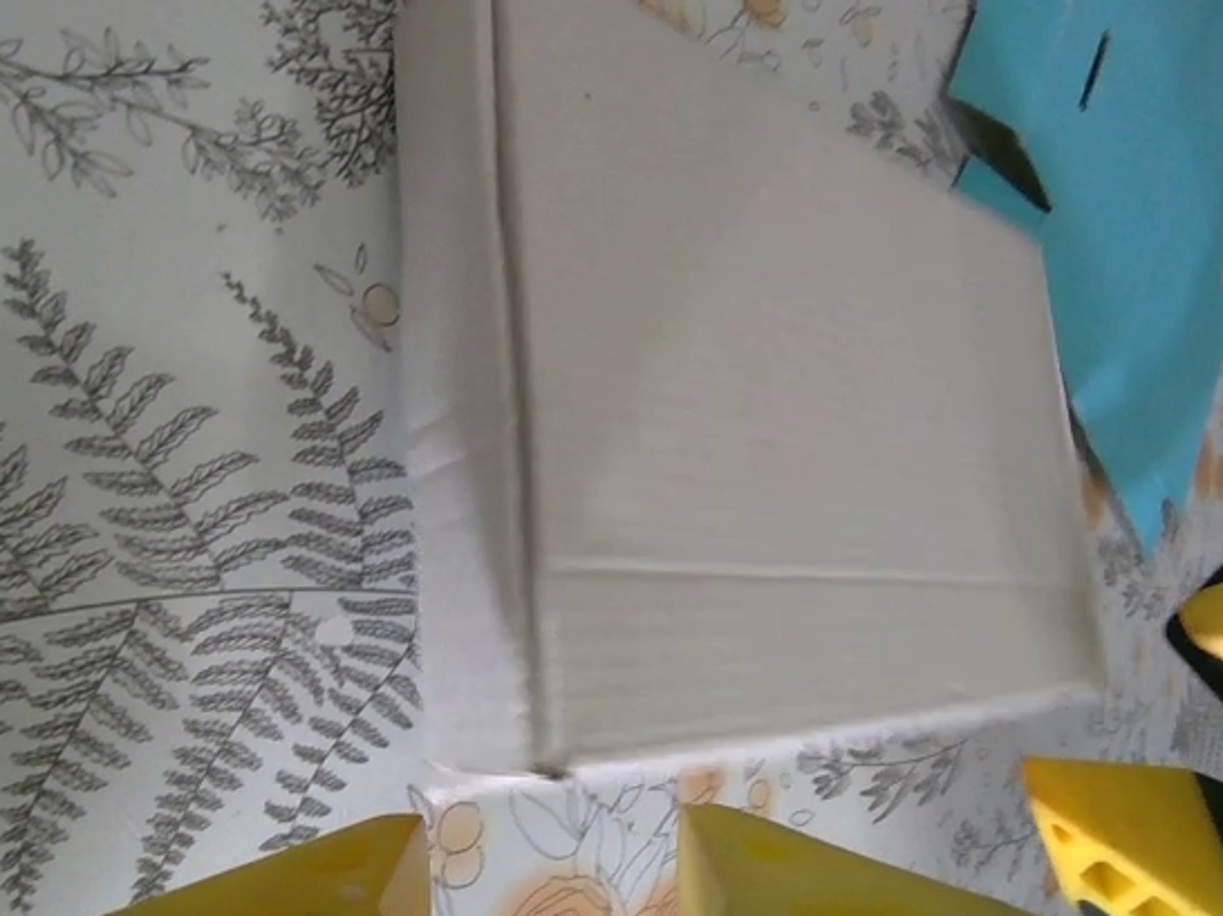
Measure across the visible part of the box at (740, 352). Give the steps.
Actual size ≈ 12.3 cm
Opposite edges: (721, 66), (766, 736)
Size in pixels = √((766 - 721)² + (736 - 66)²) = 672 px
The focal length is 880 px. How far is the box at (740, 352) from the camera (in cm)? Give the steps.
Depth = focal length · actual size / size in pixels = 880 · 12.3 / 672 = 16.1 cm
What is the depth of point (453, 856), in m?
0.170
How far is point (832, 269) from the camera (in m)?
0.174
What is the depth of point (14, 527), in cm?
12.0
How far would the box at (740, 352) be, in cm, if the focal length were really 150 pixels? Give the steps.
Depth = focal length · actual size / size in pixels = 150 · 12.3 / 672 = 2.7 cm
